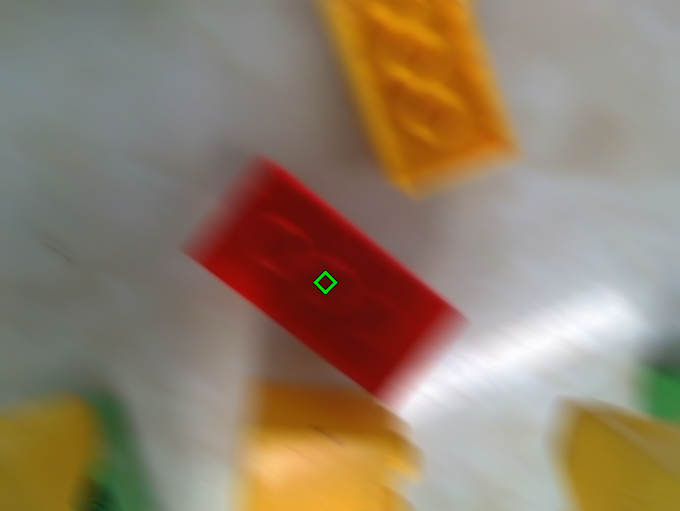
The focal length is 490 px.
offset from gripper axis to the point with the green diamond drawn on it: 0.0 cm left, 0.8 cm up
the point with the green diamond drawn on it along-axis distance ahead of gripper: 4.1 cm
